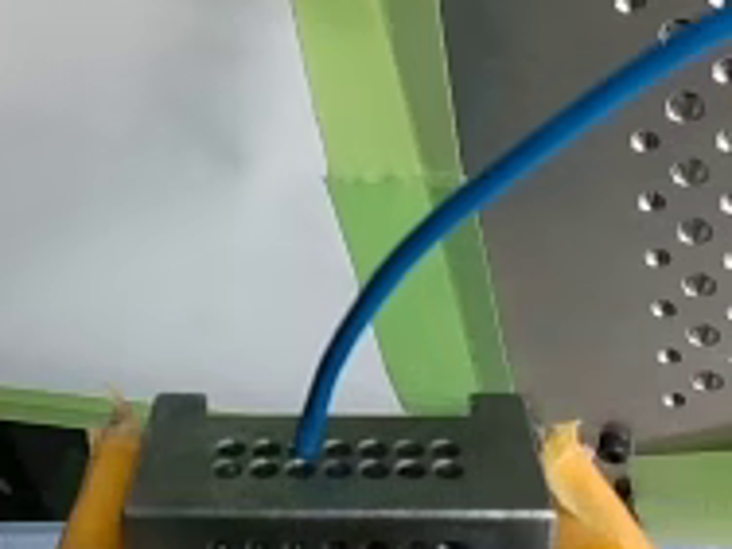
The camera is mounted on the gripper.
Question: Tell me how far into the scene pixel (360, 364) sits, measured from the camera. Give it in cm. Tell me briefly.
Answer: Pixel (360, 364) has a depth from the camera of 40.0 cm.

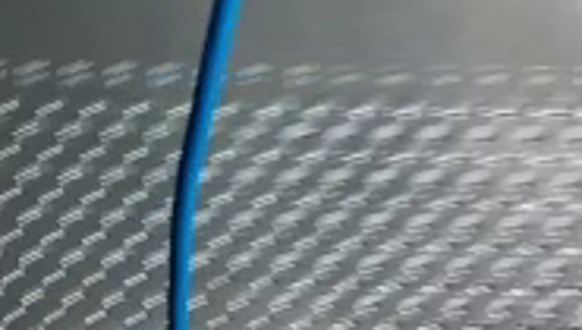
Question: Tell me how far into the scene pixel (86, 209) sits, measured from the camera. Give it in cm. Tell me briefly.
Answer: Pixel (86, 209) has a depth from the camera of 43.7 cm.

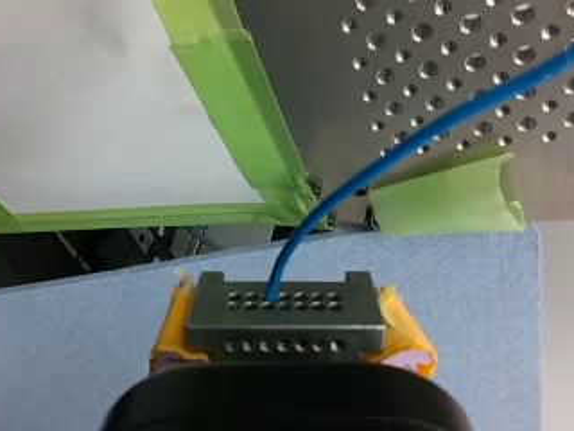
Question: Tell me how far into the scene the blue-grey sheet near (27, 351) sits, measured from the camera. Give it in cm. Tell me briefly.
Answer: The blue-grey sheet near (27, 351) has a depth from the camera of 47.4 cm.

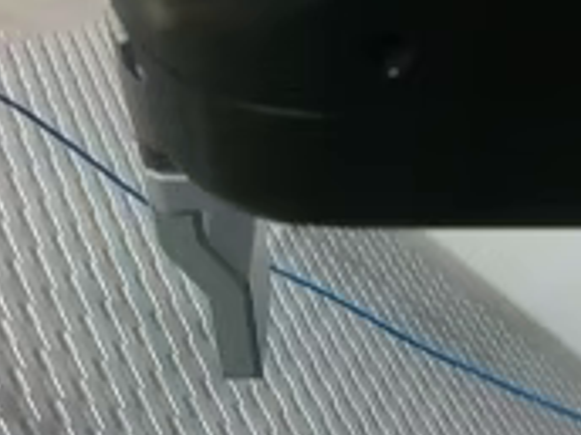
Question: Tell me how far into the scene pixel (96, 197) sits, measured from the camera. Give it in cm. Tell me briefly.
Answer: Pixel (96, 197) has a depth from the camera of 57.2 cm.

